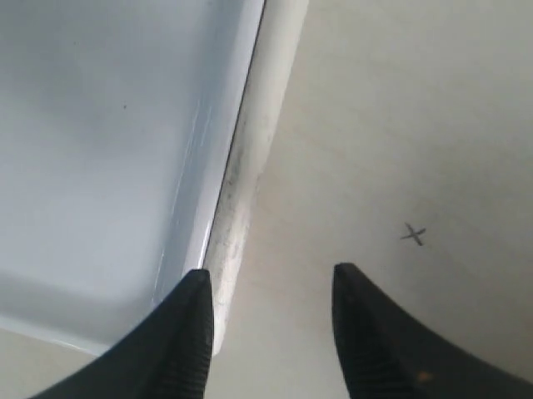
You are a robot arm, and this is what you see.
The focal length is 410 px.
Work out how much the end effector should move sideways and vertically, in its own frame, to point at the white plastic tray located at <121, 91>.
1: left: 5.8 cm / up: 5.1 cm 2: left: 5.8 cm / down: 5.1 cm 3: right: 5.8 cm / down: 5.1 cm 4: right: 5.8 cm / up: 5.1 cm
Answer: 1
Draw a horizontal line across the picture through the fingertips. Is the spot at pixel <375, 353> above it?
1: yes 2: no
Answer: 2
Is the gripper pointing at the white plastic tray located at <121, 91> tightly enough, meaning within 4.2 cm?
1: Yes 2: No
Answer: 2
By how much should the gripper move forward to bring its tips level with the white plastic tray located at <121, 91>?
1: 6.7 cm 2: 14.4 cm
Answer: 1
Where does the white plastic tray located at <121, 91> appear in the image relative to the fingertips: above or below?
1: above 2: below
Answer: 1
